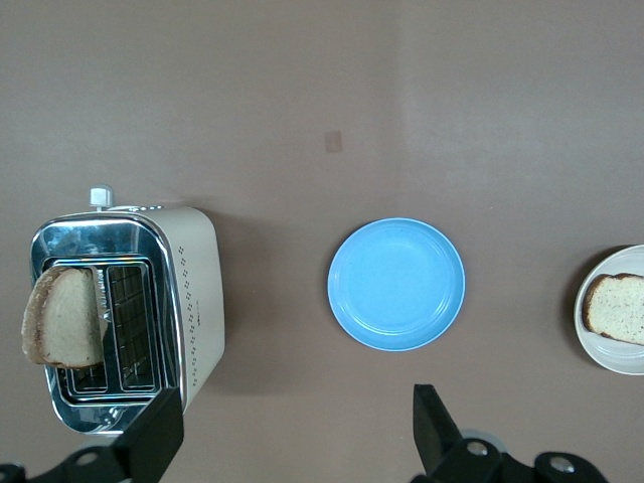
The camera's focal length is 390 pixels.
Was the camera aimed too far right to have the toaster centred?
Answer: yes
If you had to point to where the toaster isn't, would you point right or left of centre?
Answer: right
